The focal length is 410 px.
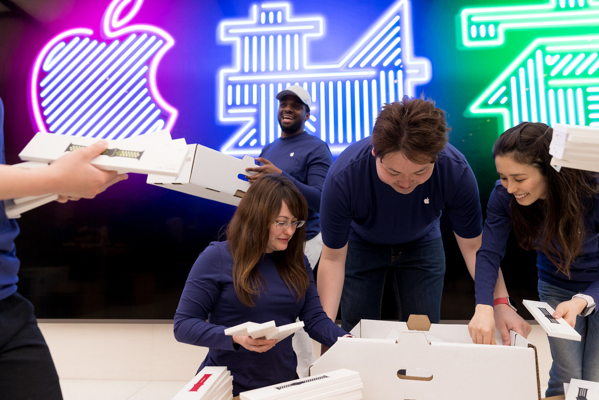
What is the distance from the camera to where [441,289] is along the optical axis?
64.1 inches

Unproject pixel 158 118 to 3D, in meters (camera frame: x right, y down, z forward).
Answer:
(-0.90, -0.52, 2.58)

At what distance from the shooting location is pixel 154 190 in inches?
101

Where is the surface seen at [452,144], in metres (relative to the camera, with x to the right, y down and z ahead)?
(0.92, -0.33, 2.43)

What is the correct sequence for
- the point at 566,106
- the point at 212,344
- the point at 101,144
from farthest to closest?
1. the point at 566,106
2. the point at 212,344
3. the point at 101,144

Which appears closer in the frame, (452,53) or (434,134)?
(434,134)

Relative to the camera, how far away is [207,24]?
259 centimetres

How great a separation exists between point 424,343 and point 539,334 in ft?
6.35

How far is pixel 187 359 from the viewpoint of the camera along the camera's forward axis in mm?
2473

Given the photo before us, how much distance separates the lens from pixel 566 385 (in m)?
0.94

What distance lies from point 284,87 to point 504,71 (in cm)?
130

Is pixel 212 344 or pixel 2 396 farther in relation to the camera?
pixel 212 344

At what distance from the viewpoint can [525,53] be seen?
238cm

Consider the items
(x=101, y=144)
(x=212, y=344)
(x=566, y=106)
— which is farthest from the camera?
(x=566, y=106)

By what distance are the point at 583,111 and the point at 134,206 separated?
107 inches

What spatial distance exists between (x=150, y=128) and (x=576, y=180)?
89.7 inches

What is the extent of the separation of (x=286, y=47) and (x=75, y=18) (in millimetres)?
1400

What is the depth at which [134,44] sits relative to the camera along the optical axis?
262 centimetres

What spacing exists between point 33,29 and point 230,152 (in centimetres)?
155

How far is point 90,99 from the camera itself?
2.62m

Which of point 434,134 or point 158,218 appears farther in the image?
point 158,218

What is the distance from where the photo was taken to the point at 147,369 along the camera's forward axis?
8.20ft

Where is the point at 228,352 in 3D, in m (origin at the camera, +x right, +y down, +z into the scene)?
(-0.20, 0.43, 1.15)
